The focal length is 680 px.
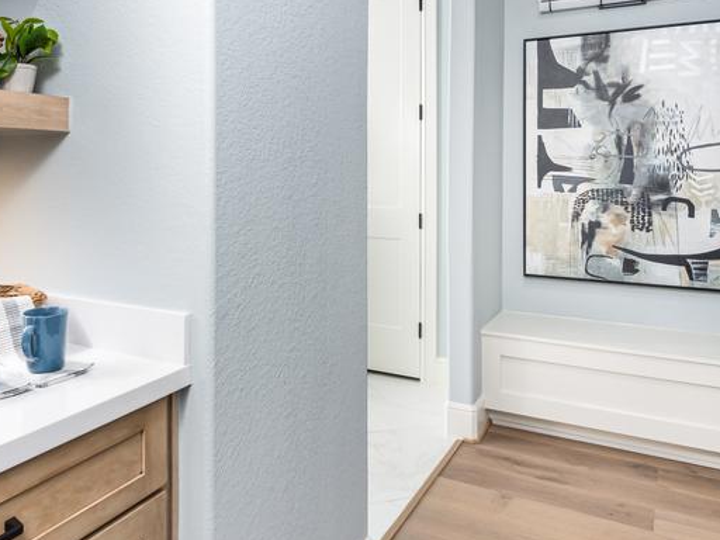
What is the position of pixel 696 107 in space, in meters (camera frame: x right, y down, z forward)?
(1.45, -0.73, 3.04)

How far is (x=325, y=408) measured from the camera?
1679 millimetres

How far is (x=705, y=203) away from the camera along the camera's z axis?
309cm

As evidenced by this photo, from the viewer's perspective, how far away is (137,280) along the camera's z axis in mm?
1312

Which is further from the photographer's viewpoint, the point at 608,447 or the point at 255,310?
the point at 608,447

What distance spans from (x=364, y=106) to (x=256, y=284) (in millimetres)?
622

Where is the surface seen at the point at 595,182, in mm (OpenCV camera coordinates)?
(1074, -431, 3238)

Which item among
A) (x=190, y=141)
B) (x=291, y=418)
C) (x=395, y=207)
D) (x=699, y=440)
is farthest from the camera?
(x=395, y=207)

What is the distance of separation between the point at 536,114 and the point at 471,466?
64.2 inches

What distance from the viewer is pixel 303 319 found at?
60.7 inches

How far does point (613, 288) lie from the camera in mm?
3327

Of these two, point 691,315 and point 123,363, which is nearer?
point 123,363

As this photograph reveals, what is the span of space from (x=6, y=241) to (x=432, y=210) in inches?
104

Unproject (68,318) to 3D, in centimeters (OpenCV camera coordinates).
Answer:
(-58, 9, 132)

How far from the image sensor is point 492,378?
3.22 m

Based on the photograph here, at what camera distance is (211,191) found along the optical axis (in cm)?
121

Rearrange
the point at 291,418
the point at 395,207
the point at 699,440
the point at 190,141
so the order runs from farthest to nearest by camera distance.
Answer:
the point at 395,207 > the point at 699,440 > the point at 291,418 > the point at 190,141

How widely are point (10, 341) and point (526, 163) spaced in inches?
105

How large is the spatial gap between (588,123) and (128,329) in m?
2.54

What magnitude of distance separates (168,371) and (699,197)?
2647 mm

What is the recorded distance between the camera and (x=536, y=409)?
3.18 meters

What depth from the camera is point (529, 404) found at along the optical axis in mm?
3186
